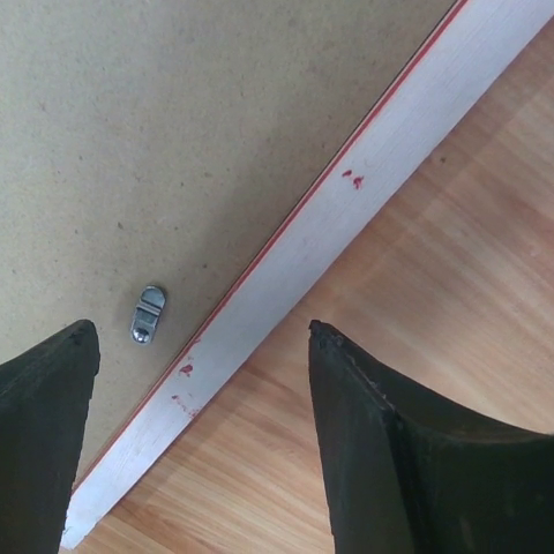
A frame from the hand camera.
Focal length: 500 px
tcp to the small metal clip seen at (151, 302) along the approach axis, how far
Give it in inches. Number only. 0.5
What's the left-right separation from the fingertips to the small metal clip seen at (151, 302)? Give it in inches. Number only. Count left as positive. 0.6
